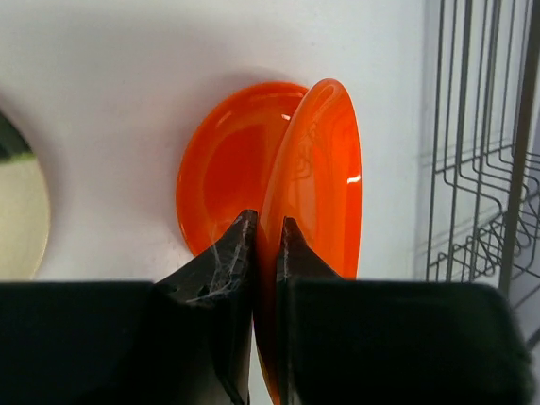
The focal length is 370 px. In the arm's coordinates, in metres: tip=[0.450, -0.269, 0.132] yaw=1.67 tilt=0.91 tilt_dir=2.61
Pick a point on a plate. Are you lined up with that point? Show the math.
Plate: pixel (15, 207)
Going straight down, the gripper lands at: (169, 181)
Offset right in the picture ≈ -0.082 m
Offset up in the picture ≈ -0.004 m
Picture right, in the arm's axes = (cos(yaw), sin(yaw)) = (cos(1.67), sin(1.67)) = (-0.099, 0.995)
Picture up, in the arm's axes = (-sin(yaw), cos(yaw)) = (-0.995, -0.099)
Move = offset right * picture right + offset up * picture up = -0.082 * (-0.099, 0.995) + (-0.004) * (-0.995, -0.099) = (0.012, -0.081) m
Target = tip + move = (0.450, -0.269) + (0.012, -0.081) = (0.462, -0.350) m
Length of the move = sqrt(0.012^2 + (-0.081)^2) = 0.082 m
Lined up (within 0.02 m)? 0.082 >= 0.02, so no
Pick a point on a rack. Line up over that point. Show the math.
Rack: pixel (487, 56)
Going straight down, the gripper lands at: (169, 181)
Offset right in the picture ≈ 0.377 m
Offset up in the picture ≈ 0.110 m
Picture right, in the arm's axes = (cos(yaw), sin(yaw)) = (cos(1.67), sin(1.67)) = (-0.099, 0.995)
Picture up, in the arm's axes = (-sin(yaw), cos(yaw)) = (-0.995, -0.099)
Move = offset right * picture right + offset up * picture up = 0.377 * (-0.099, 0.995) + 0.110 * (-0.995, -0.099) = (-0.147, 0.364) m
Target = tip + move = (0.450, -0.269) + (-0.147, 0.364) = (0.303, 0.095) m
Length of the move = sqrt((-0.147)^2 + 0.364^2) = 0.393 m
Lined up before moving (within 0.02 m)? 0.393 >= 0.02, so no
